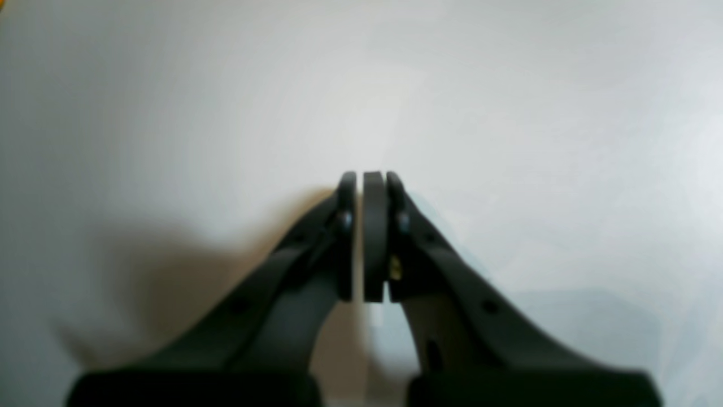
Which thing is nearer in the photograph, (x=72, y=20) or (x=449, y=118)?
(x=449, y=118)

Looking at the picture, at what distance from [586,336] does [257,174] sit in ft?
0.545

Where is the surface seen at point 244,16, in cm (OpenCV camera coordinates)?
(-6.8, -10.5, 16.8)

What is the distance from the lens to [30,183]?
0.724 ft

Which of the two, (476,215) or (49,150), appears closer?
(476,215)

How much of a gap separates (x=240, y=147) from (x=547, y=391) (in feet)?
0.562

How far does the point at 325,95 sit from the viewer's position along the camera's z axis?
0.511 feet

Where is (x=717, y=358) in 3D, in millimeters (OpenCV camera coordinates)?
(120, 52, 102)

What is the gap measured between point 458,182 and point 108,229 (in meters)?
0.221

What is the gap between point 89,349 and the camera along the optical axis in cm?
20.6

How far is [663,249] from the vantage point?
0.108 m

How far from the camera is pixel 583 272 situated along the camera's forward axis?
0.116 metres

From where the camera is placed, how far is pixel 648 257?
109 millimetres

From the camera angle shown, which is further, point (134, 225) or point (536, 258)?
point (134, 225)

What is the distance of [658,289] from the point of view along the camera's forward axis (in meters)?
0.108

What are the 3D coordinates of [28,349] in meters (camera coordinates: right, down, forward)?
(-0.258, 0.108, 0.227)

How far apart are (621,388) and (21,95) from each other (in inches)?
14.13

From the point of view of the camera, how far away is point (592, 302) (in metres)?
0.115

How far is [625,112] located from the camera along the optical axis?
0.112 meters

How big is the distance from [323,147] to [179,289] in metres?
0.122
